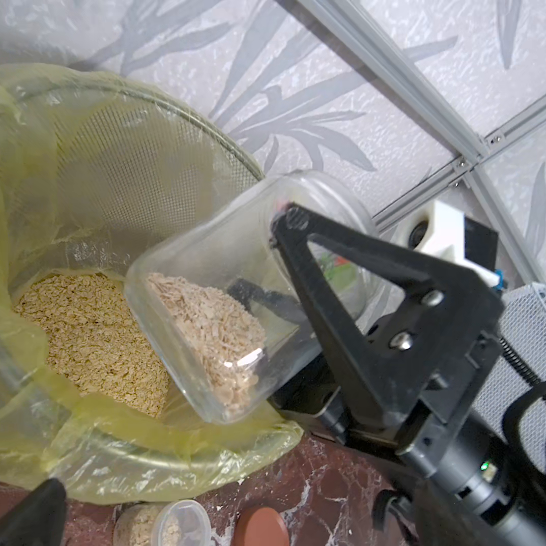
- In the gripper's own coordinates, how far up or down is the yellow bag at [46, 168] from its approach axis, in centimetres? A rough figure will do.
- 6 centimetres up
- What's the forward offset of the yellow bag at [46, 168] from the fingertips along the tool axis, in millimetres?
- 209 millimetres
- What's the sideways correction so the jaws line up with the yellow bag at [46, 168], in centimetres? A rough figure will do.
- 15 centimetres left
